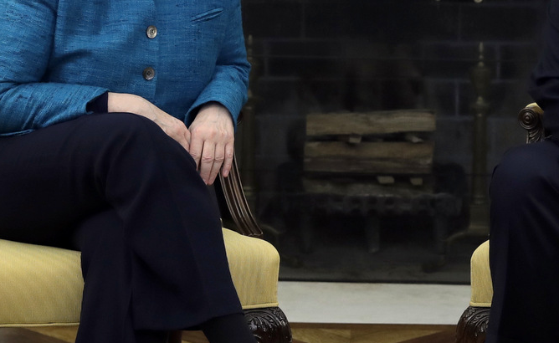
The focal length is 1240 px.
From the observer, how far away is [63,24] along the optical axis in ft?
6.73

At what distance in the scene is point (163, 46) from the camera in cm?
210

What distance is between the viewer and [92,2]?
6.79ft

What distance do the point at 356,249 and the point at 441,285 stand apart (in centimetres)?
27

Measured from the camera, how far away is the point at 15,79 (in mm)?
1995

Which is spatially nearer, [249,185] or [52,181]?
[52,181]

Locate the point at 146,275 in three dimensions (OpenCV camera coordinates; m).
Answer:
(-0.20, 0.15, 1.84)

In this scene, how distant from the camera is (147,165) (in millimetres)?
1829

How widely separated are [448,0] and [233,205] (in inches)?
56.8

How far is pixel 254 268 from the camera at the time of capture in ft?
6.37

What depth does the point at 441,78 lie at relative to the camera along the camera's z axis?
3419mm

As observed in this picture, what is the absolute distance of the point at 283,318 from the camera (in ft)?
6.47

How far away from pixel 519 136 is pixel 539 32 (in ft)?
0.99

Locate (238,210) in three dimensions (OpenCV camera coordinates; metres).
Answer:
(-0.07, 0.07, 2.11)

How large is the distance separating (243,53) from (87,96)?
0.39 m

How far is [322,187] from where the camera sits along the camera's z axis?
3.47m

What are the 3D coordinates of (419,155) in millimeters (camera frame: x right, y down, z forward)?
(387, -45, 3410)

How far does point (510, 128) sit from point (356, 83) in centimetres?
45

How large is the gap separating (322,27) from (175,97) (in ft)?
4.36

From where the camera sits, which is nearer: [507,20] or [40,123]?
[40,123]
